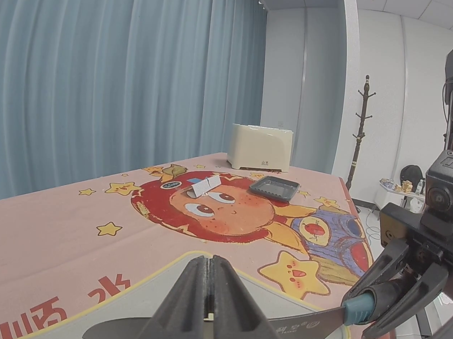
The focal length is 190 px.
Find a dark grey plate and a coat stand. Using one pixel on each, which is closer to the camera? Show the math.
Dark grey plate: pixel (275, 187), depth: about 47.4 cm
Coat stand: pixel (361, 132), depth: about 196.6 cm
Compare the depths: 47.4 < 196.6
Answer: dark grey plate
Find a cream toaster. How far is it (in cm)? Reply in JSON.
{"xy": [261, 148], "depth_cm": 64.9}
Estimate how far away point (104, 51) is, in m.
0.809
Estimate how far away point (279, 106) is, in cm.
263.5
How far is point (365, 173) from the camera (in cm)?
205.2
